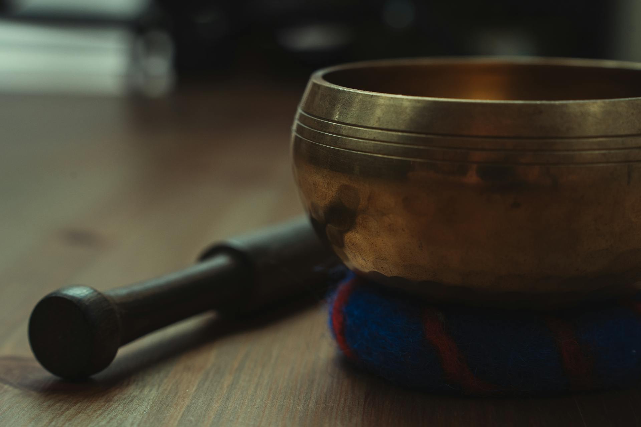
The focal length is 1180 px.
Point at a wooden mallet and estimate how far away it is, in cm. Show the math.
Pixel: (175, 296)
Opposite edges: (31, 347), (326, 248)
Span in the image = sqrt((326 - 31)^2 + (347 - 248)^2) = 311 px
Physical span ≈ 9.5 cm
Distance = focal length * physical span / span in the image = 1180 * 9.5 / 311 = 36.0 cm
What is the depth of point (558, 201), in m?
0.296
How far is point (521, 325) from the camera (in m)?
0.322
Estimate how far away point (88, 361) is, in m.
0.330
